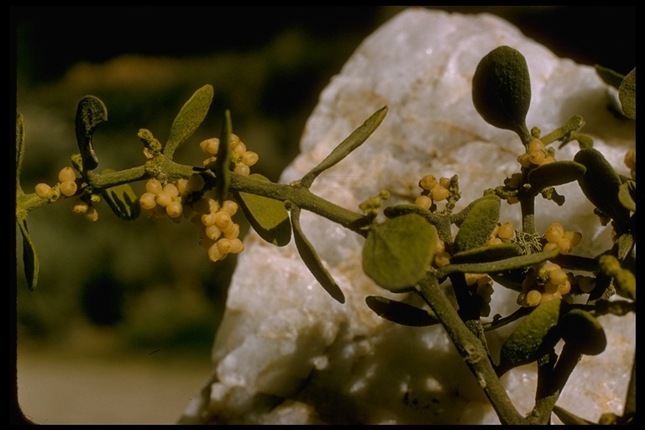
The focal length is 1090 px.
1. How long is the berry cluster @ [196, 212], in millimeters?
Approx. 30 millimeters
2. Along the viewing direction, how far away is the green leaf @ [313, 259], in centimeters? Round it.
Approx. 28 centimeters
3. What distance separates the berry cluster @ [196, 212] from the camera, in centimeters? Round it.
Approx. 29 centimeters
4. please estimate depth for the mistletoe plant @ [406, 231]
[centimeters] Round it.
Approx. 26 centimeters
